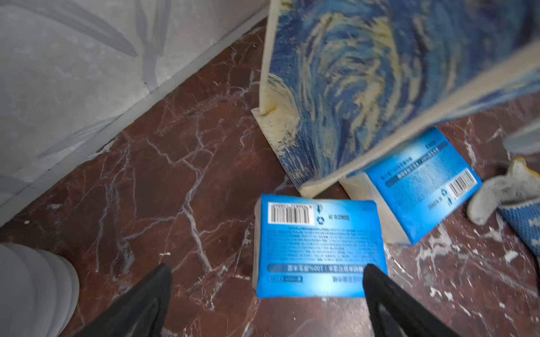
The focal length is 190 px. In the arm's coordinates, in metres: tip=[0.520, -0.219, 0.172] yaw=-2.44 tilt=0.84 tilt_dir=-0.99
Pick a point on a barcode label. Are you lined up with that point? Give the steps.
Barcode label: pixel (283, 213)
Spot straight below the gripper: (257, 261)
Gap right in the picture ≈ 0.026 m
Gap up in the picture ≈ 0.041 m
Picture right, in the arm's axes = (cos(yaw), sin(yaw)) = (cos(-2.44), sin(-2.44)) = (-0.764, -0.645)
Picture up, in the arm's axes = (-sin(yaw), cos(yaw)) = (0.645, -0.764)
Move = gap right × picture right + gap up × picture up = 0.026 × (-0.764, -0.645) + 0.041 × (0.645, -0.764) = (0.007, -0.048) m
New position = tip + move = (0.520, -0.219) + (0.007, -0.048) = (0.527, -0.267) m
Distance to move = √(0.007² + (-0.048)²) = 0.049 m
Lined up (within 0.02 m)? 0.049 ≥ 0.02, so no
